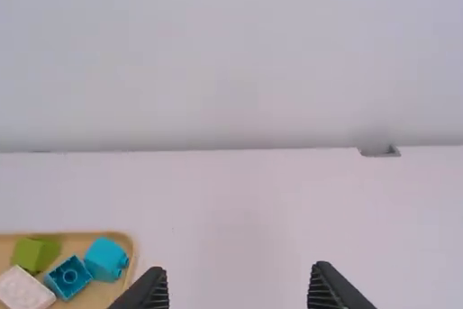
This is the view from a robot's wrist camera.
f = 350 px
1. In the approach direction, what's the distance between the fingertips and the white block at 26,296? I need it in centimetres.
Approximately 17.1 cm.
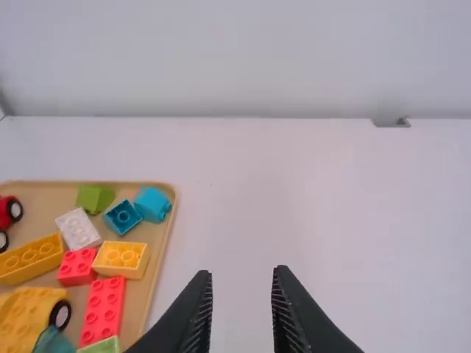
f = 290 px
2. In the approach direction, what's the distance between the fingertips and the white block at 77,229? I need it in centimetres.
Approximately 20.5 cm.
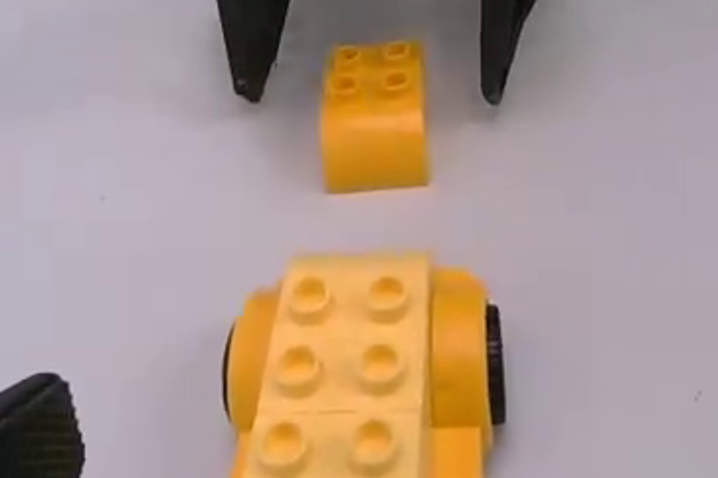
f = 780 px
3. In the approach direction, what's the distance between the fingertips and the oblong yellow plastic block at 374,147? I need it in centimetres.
Approximately 13.6 cm.
